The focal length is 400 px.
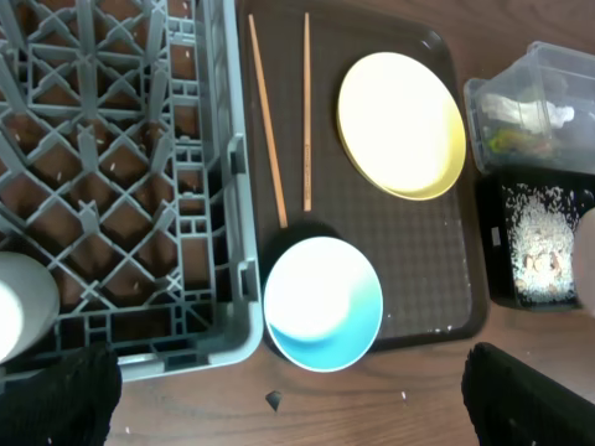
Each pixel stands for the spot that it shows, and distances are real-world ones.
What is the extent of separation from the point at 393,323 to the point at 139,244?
278 millimetres

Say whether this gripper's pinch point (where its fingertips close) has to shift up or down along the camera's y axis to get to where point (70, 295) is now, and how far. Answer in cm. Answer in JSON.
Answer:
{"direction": "down", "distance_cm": 2.4}

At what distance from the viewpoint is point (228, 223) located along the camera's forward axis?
0.322 meters

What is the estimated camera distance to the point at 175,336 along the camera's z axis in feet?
1.100

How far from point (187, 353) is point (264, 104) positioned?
265mm

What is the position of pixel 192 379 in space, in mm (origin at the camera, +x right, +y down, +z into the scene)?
(-93, 139, 352)

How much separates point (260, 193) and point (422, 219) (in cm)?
20.5

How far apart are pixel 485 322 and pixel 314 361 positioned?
24.6cm

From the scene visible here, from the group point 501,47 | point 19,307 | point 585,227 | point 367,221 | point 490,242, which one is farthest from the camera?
point 501,47

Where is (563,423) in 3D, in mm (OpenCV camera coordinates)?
(42, 32, 64)

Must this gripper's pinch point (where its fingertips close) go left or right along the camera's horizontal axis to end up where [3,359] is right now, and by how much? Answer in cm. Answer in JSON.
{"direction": "left", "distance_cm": 16.3}

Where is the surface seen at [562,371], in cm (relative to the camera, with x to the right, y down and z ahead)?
(35.3, 19.8, 54.2)

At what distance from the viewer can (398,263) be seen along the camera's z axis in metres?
0.462

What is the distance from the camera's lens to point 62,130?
0.330m

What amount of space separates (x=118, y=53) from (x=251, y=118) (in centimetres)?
13.7

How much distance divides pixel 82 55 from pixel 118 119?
0.201 feet

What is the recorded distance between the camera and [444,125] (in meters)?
0.522

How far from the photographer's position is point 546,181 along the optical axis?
59.6 centimetres

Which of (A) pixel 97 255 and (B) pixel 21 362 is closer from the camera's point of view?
(B) pixel 21 362

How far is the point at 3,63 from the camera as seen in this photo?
265 millimetres

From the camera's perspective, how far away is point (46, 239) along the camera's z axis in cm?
31.9

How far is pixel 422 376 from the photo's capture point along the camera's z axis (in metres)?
0.451

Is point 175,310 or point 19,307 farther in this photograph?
point 175,310

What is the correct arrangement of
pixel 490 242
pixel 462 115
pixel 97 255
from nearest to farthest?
1. pixel 97 255
2. pixel 490 242
3. pixel 462 115

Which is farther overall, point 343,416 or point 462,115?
point 462,115

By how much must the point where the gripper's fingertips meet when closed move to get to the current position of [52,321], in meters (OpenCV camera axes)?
(-0.177, 0.039, 0.194)

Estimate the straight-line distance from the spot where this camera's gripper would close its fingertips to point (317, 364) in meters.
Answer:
0.281
